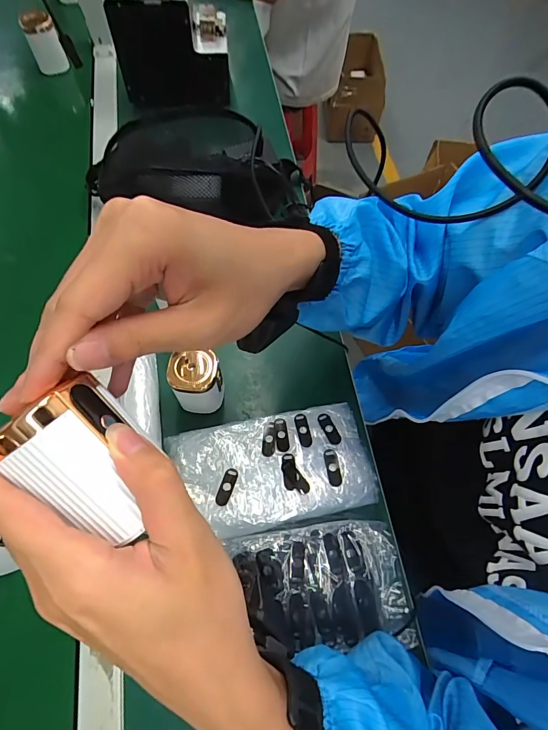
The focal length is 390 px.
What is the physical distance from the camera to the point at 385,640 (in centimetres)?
30.4

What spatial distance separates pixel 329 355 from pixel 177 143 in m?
0.472

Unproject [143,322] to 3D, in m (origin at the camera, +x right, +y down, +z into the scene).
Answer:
(-0.061, -0.019, 0.185)

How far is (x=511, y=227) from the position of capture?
28.7cm

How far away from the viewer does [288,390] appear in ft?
1.669

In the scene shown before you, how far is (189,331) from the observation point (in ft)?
0.633

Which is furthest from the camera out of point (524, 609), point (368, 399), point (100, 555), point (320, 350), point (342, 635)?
point (368, 399)

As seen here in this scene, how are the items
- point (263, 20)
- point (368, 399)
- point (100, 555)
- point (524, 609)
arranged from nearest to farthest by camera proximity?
point (100, 555), point (524, 609), point (368, 399), point (263, 20)

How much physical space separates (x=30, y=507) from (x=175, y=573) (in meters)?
0.066

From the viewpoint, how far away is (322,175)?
1806mm

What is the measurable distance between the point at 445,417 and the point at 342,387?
7.01 inches

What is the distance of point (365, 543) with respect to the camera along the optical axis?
39.8 centimetres

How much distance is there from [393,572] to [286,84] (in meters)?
1.321

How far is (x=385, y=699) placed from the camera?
0.835 ft

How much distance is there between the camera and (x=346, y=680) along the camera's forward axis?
221 millimetres

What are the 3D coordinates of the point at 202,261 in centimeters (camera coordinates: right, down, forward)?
(-3.3, -4.6, 18.4)

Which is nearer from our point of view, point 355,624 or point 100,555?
point 100,555

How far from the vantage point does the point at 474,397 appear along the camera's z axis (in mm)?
305

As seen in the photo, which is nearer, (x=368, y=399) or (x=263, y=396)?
(x=263, y=396)

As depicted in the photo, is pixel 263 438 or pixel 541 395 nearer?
pixel 541 395

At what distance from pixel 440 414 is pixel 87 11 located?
1.066 meters

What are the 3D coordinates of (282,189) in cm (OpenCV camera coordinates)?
(1.2, -25.0, 59.4)

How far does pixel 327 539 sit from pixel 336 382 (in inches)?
7.77
